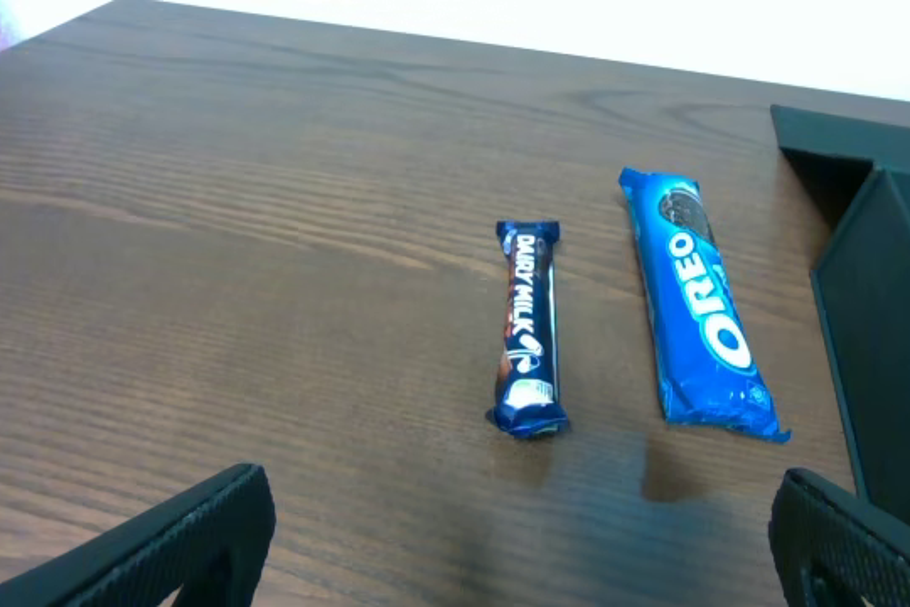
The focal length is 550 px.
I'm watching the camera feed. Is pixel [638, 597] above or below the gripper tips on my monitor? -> Below.
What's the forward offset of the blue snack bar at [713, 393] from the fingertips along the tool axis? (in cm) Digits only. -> 13
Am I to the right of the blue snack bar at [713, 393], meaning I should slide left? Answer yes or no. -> No.
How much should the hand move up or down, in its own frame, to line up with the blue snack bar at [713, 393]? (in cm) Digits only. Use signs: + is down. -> 7
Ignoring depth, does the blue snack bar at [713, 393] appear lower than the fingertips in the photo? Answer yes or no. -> No.
